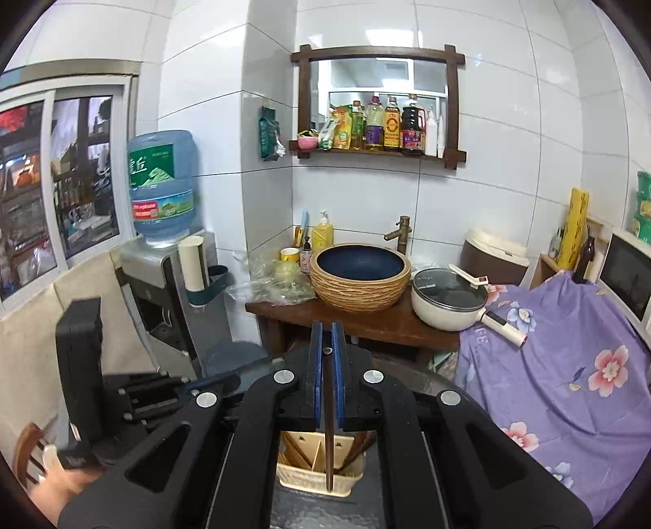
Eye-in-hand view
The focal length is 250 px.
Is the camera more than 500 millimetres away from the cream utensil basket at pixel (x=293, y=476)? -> nope
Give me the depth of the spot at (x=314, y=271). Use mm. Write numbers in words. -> eight hundred eighty millimetres
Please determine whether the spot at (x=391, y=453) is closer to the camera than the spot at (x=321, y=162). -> yep
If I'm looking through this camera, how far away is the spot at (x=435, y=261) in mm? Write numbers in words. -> one thousand one hundred seven millimetres
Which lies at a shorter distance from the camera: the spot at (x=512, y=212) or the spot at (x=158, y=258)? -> the spot at (x=158, y=258)
